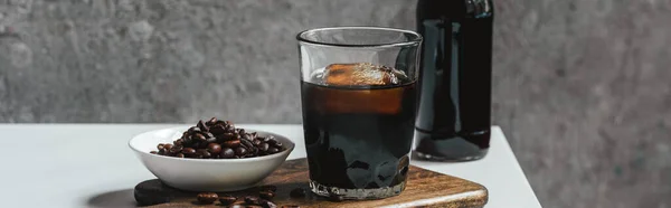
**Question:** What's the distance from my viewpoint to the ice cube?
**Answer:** 926 mm

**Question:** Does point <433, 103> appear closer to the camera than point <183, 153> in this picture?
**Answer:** nope

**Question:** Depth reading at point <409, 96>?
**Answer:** 945 mm

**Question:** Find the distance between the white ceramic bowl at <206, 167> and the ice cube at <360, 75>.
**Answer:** 112 mm

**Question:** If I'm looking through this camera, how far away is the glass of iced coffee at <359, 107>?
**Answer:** 925 mm

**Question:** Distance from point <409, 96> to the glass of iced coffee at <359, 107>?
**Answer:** 39 mm

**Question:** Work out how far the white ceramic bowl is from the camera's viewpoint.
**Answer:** 931 mm

